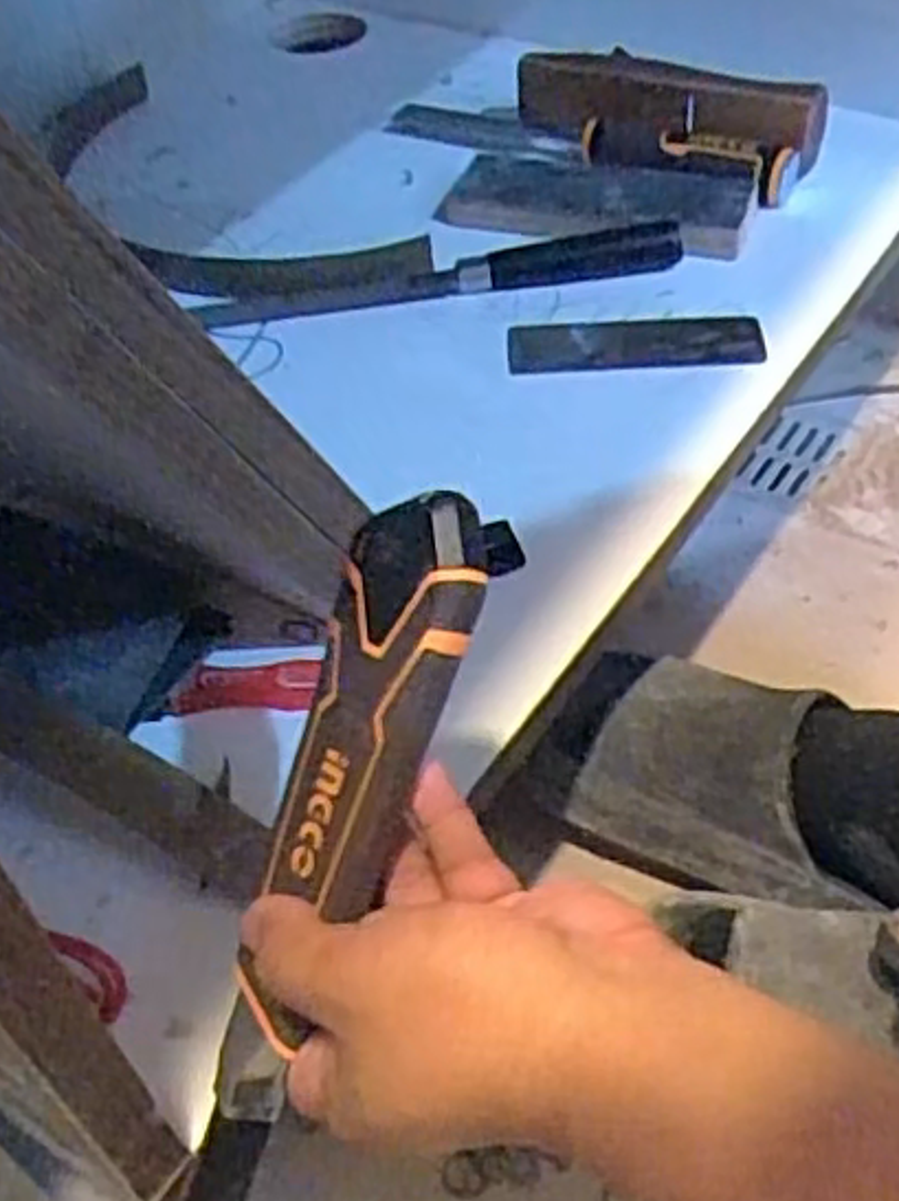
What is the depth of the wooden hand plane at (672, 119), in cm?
78.3
